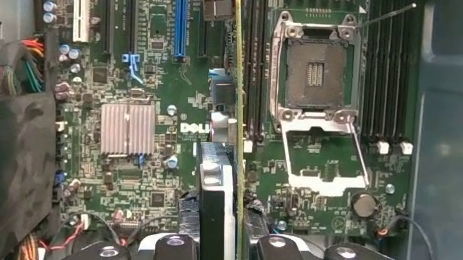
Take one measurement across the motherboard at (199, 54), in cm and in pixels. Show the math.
True size ≈ 30.3 cm
Edges: (60, 52), (417, 59)
Size in the image = √((417 - 60)² + (59 - 52)²) = 357 px
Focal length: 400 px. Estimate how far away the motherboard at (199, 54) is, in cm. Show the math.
Depth = focal length × true size / size in the image = 400 × 30.3 / 357 = 33.9 cm
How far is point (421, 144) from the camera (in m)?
0.334
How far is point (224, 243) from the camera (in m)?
0.130
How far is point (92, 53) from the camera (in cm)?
33.1
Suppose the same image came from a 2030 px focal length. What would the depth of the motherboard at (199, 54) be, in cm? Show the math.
Depth = focal length × true size / size in the image = 2030 × 30.3 / 357 = 172.3 cm
